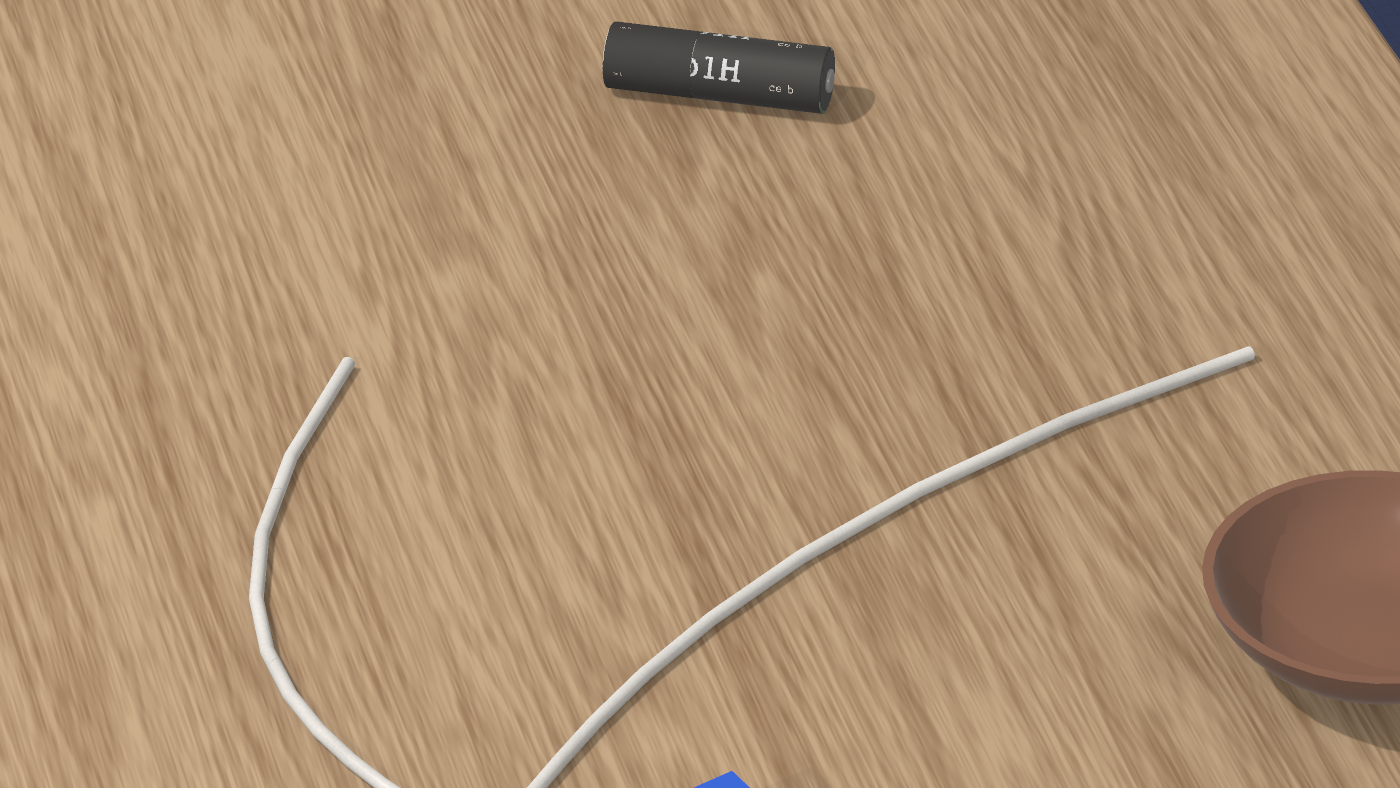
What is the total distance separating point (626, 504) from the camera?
5.536 feet

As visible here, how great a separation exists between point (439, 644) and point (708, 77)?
0.274 m

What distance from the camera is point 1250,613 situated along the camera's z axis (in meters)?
1.626

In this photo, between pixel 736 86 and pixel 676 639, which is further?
pixel 736 86

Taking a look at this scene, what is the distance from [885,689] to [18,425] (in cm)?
28.1

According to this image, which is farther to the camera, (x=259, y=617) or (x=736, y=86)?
(x=736, y=86)

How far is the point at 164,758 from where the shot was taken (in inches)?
63.03

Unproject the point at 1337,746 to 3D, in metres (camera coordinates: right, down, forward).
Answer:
(0.171, 0.095, 1.593)

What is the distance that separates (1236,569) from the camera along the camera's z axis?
1.631 meters

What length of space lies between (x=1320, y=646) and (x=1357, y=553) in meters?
0.039

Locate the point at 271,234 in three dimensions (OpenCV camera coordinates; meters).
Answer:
(-0.130, -0.048, 1.802)

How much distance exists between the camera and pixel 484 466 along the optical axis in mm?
1704

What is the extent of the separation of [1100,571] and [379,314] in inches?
9.66

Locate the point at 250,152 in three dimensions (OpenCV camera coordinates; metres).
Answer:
(-0.139, -0.075, 1.838)

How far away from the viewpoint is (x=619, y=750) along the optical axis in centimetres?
159.9

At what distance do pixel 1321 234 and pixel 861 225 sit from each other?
0.455 ft

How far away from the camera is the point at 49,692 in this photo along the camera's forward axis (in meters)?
1.625

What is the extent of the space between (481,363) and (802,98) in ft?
0.514

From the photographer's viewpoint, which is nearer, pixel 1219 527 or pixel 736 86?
pixel 1219 527

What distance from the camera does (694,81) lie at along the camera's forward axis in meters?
1.844

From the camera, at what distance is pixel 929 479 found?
1.687m
